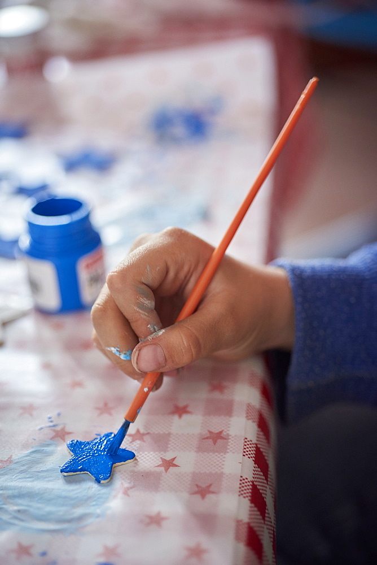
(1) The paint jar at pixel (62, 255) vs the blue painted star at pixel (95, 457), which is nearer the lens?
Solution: The blue painted star
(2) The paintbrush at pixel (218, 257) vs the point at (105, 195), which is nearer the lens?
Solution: The paintbrush at pixel (218, 257)
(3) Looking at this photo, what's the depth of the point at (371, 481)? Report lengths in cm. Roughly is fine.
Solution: 50 centimeters
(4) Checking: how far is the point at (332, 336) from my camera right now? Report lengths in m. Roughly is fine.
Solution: 0.40 meters
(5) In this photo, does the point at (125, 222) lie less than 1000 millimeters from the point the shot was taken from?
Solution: Yes
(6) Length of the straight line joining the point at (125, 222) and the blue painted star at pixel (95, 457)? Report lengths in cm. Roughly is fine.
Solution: 21 centimeters
